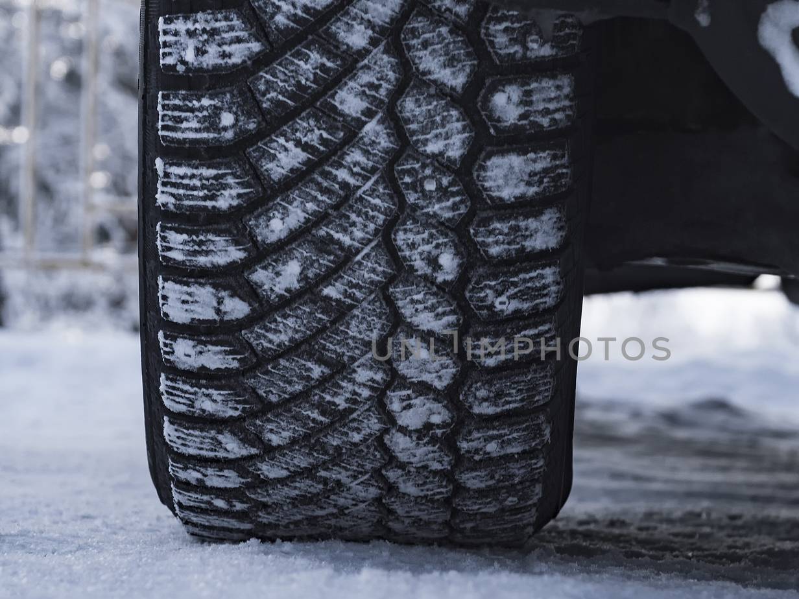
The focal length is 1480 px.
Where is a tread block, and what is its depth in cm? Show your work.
Position in the image: (326, 185)
Endpoints: (255, 238), (393, 133)
Apparent span = √((393 - 255)² + (238 - 133)²) = 173 px
Physical span ≈ 8.2 cm
Depth = focal length · physical span / apparent span = 1480 · 8.2 / 173 = 70.2 cm
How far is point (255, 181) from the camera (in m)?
0.700
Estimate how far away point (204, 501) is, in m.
0.775
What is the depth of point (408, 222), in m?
0.704
